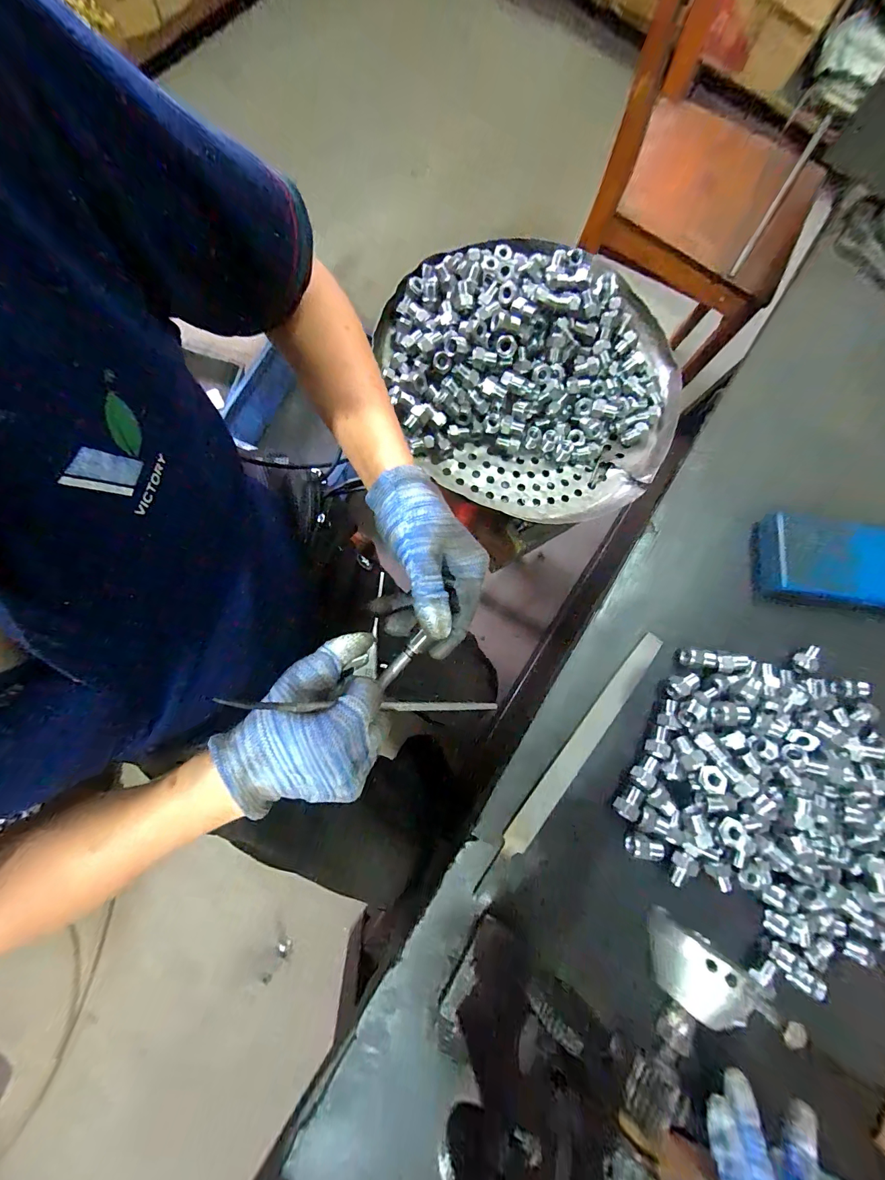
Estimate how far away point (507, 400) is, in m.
0.433
